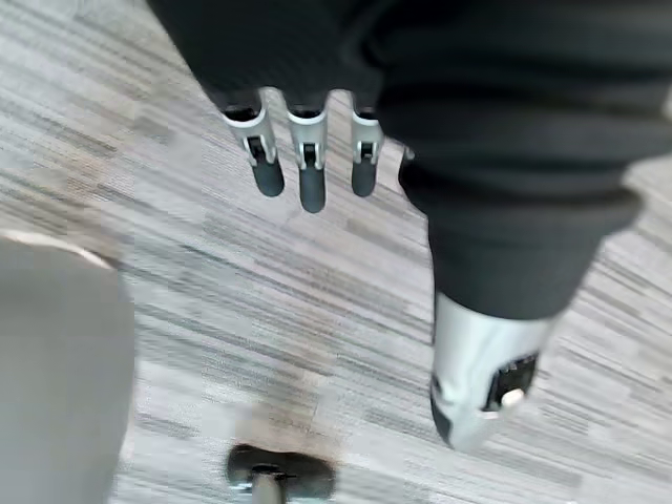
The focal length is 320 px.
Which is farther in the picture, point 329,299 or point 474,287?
point 329,299

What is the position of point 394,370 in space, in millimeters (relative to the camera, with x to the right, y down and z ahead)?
(91, 199, 577)

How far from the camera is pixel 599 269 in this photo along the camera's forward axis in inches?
29.33

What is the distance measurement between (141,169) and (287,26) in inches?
21.33

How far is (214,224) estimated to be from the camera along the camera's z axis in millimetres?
514

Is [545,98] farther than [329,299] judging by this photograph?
No

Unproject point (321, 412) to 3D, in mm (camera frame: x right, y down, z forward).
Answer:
(-38, 257, 537)

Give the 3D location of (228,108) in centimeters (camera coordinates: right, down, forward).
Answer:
(-3.7, -4.8, 10.0)

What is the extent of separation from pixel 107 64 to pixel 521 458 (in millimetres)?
1022

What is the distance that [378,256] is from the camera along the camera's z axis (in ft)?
1.923

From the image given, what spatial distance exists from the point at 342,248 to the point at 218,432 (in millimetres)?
358

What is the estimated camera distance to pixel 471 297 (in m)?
0.062

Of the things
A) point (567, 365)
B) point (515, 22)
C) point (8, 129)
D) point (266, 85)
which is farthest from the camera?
point (567, 365)

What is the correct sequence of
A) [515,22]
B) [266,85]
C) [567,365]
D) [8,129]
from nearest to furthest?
[515,22] < [266,85] < [8,129] < [567,365]

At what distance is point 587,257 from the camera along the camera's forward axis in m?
0.057

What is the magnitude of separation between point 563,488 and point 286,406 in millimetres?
628

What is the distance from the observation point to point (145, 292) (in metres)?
0.480

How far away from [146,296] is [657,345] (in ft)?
3.723

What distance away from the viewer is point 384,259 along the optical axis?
589 mm

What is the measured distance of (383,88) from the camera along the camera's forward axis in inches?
2.27

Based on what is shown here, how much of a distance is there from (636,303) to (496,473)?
54.2 cm

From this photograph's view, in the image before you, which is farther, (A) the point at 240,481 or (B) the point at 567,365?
(B) the point at 567,365

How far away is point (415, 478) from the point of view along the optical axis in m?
0.575
